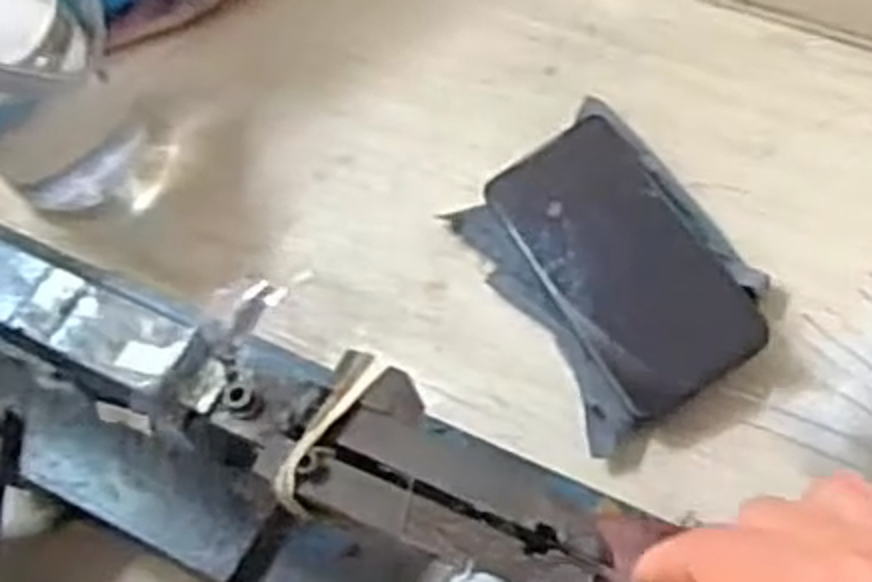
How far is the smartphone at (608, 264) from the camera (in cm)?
56.3
